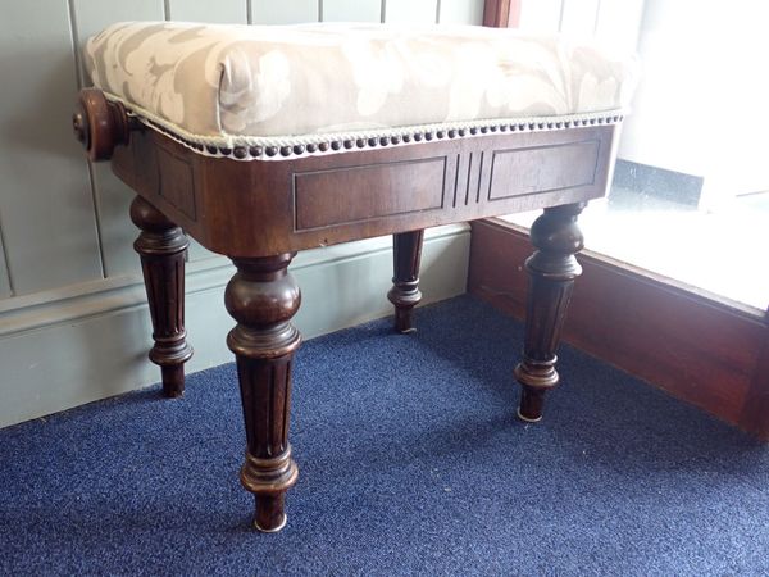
The breadth of the wooden knob on stool is about 7.8 centimeters.
In the real world, the longest dimension of the leg foot near column 265, row 377 is about 29.8 centimeters.
The straight-line distance between the wooden knob on stool near column 100, row 125 and the leg foot near column 265, row 377 is 33.2 centimeters.
The estimate for the length of the upholstered seat cushion is 56.2 centimeters.
The camera is separated from the wooden knob on stool by 112.9 centimeters.
